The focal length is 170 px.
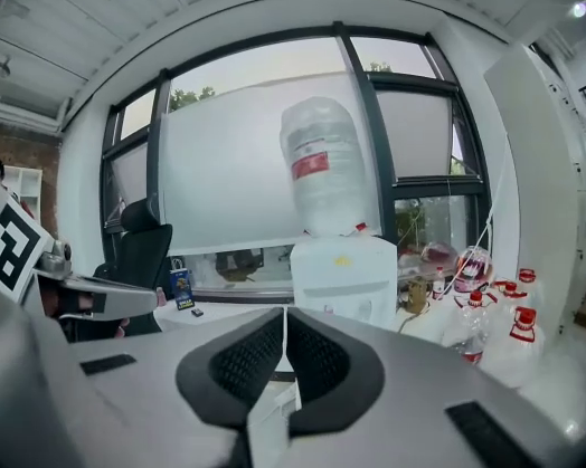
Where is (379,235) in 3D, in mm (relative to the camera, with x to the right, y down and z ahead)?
(542, 11, 1001)

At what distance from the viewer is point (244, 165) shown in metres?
1.062

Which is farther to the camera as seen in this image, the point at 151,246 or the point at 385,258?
the point at 151,246

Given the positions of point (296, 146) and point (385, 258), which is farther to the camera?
point (296, 146)

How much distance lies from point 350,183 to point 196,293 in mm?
1340

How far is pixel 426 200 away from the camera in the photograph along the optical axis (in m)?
1.113

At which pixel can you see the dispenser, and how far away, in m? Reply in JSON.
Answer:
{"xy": [343, 274], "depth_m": 0.444}

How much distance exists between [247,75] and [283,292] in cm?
167.4

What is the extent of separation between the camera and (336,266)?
44.5 cm

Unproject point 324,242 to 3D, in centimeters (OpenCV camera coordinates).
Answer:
(9.2, 2.6, 48.6)

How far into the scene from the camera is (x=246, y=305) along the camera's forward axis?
110.8 cm

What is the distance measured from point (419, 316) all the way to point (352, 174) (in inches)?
33.96

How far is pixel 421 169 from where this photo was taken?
100.5cm

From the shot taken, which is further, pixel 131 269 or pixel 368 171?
pixel 368 171

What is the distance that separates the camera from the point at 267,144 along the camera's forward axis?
102.7 cm

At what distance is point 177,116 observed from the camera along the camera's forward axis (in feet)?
3.518

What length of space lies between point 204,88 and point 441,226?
2290 mm

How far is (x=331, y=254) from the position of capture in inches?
17.50
